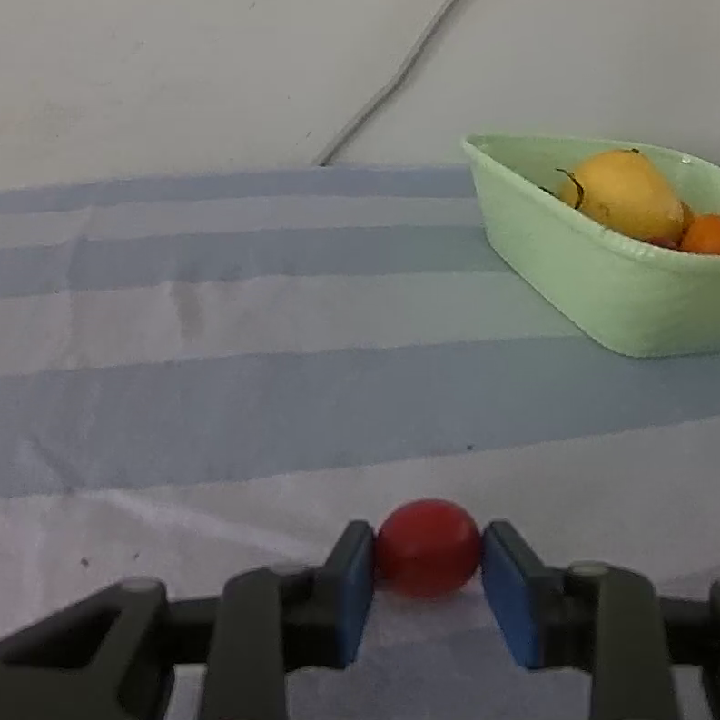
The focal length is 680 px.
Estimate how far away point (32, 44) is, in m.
0.330
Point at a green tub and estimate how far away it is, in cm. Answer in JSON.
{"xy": [659, 293], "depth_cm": 24.0}
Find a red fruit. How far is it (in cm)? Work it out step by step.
Position in the image: (426, 547)
Edges: (428, 498), (428, 598)
Apparent size = 598 - 498 = 100 px
True size ≈ 2.2 cm
Depth = focal length · true size / apparent size = 680 · 2.2 / 100 = 15.0 cm
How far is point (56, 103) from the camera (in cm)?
36.0
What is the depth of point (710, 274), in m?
0.232
